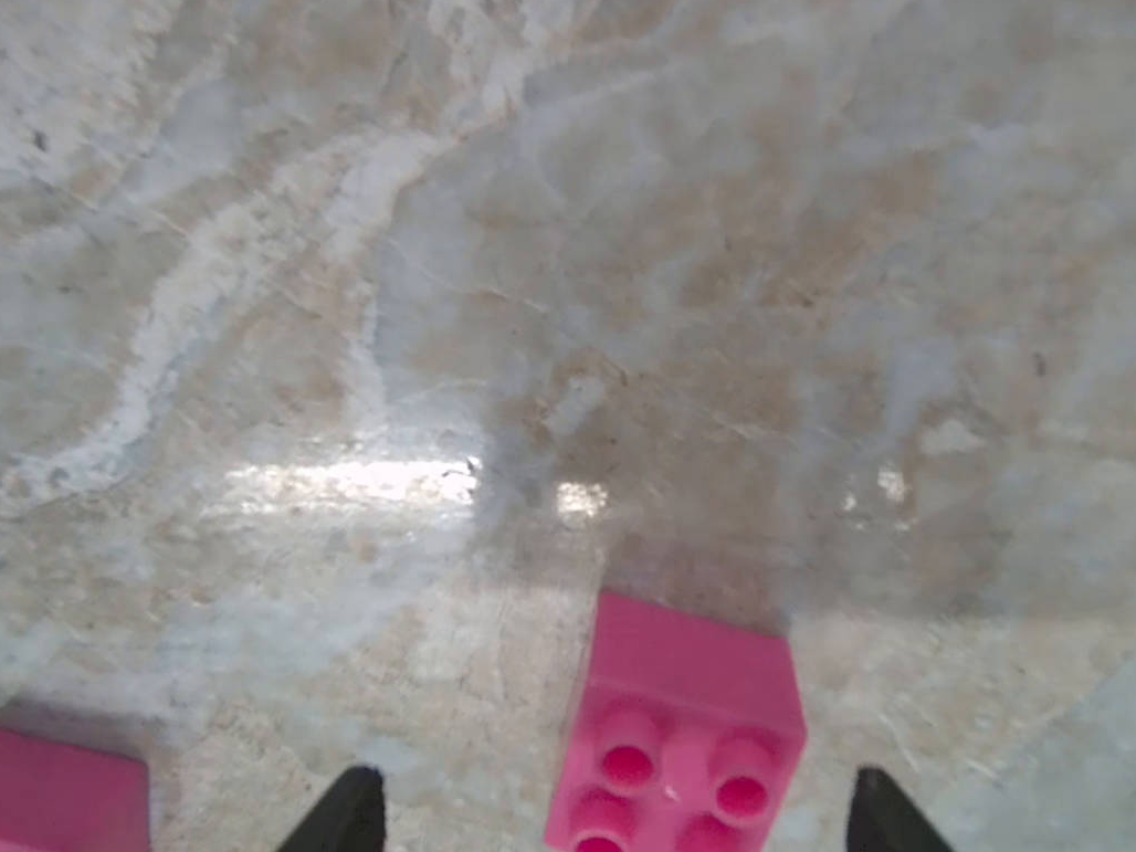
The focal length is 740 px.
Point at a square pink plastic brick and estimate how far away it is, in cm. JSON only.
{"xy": [685, 726], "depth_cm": 10.2}
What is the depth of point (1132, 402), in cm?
10.3
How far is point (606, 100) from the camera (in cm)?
9.5
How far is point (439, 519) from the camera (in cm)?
11.7
